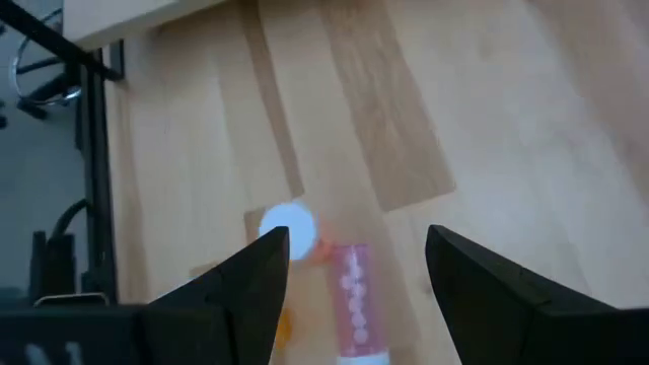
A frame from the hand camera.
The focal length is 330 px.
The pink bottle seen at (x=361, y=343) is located 10.0 cm from the end effector's fingertips.
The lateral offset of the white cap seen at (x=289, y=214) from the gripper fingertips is 2.8 cm left.
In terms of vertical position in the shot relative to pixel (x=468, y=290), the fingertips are further up.
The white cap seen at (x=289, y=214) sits 14.6 cm from the camera.
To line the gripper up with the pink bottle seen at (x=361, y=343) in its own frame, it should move 0.7 cm right and 9.0 cm down.
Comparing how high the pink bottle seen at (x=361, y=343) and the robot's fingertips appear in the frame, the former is lower.
